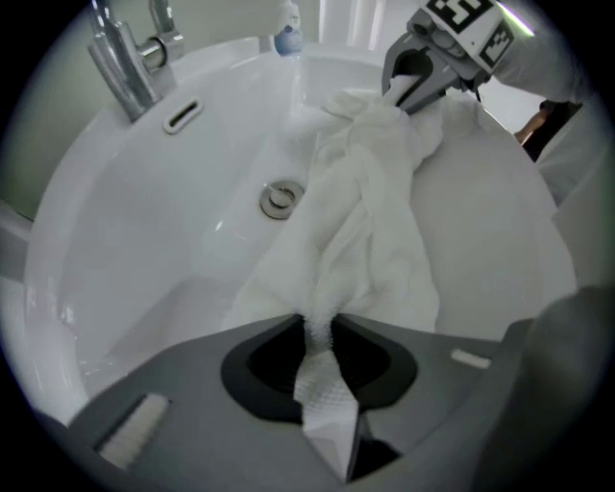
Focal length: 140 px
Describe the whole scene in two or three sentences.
A white cloth is stretched across a round white sink, held by a gray gripper in the foreground and another gripper with black-and-white square markers at the upper right. A shiny faucet stands at the upper left, and a small bottle sits by the far rim. The sink has a round drain and a slot-shaped overflow opening.

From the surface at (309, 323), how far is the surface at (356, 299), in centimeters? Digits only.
4.3

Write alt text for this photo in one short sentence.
Two gray grippers hold a white cloth over a white sink.

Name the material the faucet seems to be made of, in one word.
Metal

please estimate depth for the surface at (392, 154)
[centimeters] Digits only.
15.2

